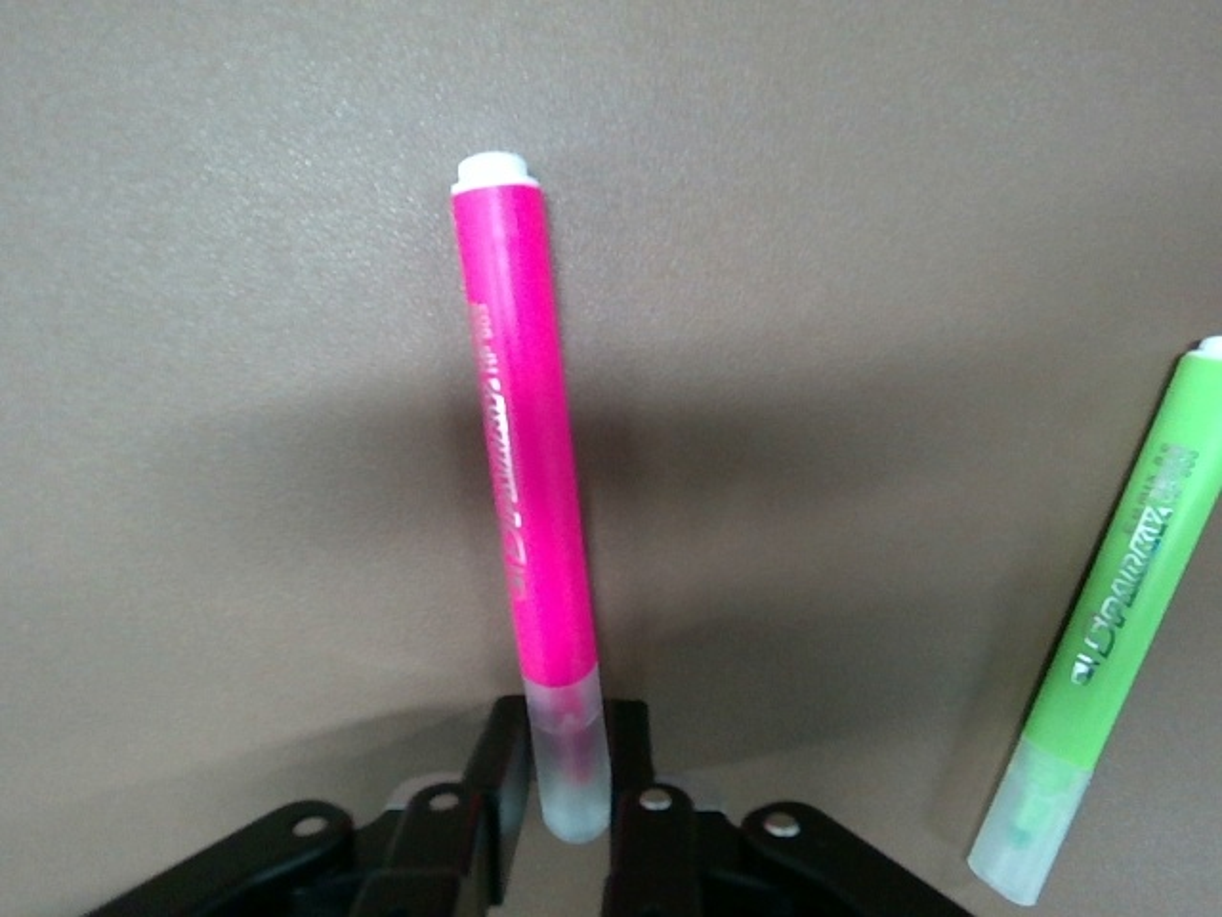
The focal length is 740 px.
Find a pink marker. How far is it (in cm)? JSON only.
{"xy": [499, 199], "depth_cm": 12.0}
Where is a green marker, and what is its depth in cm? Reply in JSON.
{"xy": [1169, 497], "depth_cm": 15.0}
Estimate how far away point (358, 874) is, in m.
0.107
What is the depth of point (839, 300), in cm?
14.5
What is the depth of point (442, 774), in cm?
15.6
